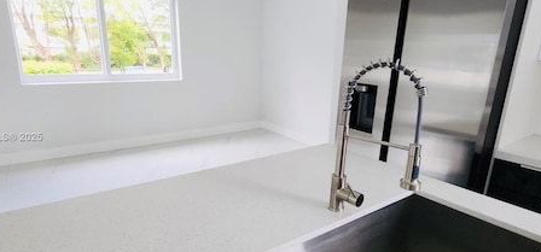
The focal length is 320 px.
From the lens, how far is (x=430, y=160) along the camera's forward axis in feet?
6.56

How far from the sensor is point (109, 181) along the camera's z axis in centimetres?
313

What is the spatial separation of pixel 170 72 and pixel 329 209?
404 cm

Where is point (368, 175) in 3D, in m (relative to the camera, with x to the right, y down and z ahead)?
(0.39, 0.19, 1.22)

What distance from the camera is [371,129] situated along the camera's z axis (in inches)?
92.2

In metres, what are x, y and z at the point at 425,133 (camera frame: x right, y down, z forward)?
(0.99, 0.05, 2.00)

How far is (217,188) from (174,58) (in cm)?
378

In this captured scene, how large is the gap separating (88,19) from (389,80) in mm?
3517

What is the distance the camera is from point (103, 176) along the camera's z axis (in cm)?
324

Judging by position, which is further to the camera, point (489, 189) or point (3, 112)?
point (3, 112)

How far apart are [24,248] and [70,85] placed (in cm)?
354

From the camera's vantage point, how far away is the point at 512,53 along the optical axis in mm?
1739

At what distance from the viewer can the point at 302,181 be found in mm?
1145

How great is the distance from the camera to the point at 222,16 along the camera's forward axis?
4.64 meters

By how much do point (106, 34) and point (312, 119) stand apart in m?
2.80

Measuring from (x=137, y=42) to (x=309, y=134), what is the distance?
260cm

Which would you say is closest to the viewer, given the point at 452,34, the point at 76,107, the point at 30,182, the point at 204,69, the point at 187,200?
the point at 187,200

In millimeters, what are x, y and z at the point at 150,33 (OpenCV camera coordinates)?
(-1592, -1228, 4251)

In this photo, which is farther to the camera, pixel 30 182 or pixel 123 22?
pixel 123 22

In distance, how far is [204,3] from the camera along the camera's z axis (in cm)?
445

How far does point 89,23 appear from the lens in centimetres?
382

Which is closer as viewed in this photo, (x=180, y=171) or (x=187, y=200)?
(x=187, y=200)

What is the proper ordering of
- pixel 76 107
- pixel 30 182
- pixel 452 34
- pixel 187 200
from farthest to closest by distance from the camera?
1. pixel 76 107
2. pixel 30 182
3. pixel 452 34
4. pixel 187 200
